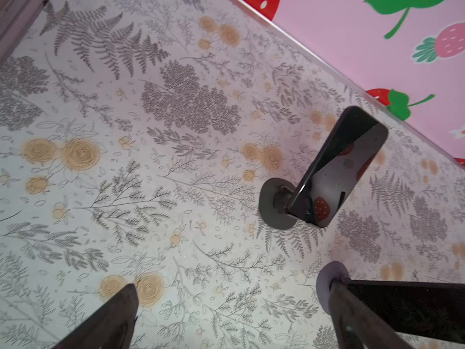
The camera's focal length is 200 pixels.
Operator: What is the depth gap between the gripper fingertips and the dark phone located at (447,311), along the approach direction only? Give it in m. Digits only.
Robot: 0.070
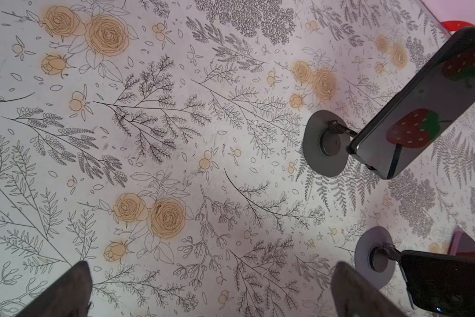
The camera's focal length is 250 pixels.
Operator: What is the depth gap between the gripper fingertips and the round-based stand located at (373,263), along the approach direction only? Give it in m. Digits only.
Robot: 0.165
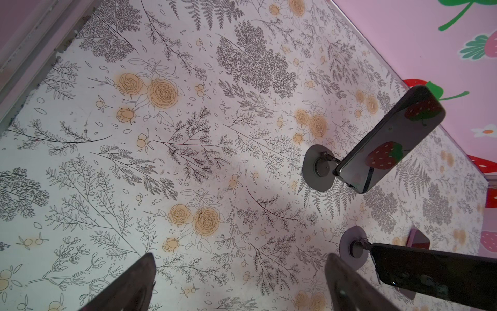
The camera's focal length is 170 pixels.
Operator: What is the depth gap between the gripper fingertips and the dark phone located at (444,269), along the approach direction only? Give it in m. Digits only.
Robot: 0.086
